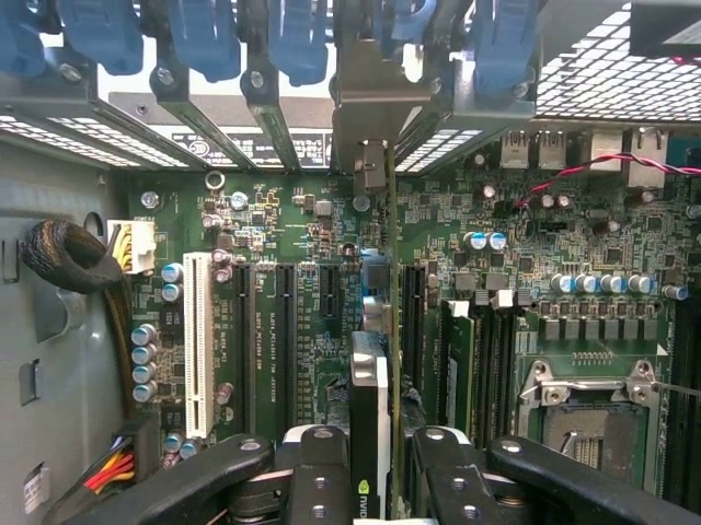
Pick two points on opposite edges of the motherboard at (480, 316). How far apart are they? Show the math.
Real size ≈ 27.4 cm
Opposite edges: (133, 288), (673, 332)
Size in the image = √((673 - 133)² + (332 - 288)²) = 542 px
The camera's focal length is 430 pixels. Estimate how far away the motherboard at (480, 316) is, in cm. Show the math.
Distance from the camera = focal length · real size / size in the image = 430 · 27.4 / 542 = 21.7 cm
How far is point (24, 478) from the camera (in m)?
0.146
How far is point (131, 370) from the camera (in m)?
0.204
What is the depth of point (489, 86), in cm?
9.7
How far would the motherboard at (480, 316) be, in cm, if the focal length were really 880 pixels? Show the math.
Distance from the camera = focal length · real size / size in the image = 880 · 27.4 / 542 = 44.5 cm
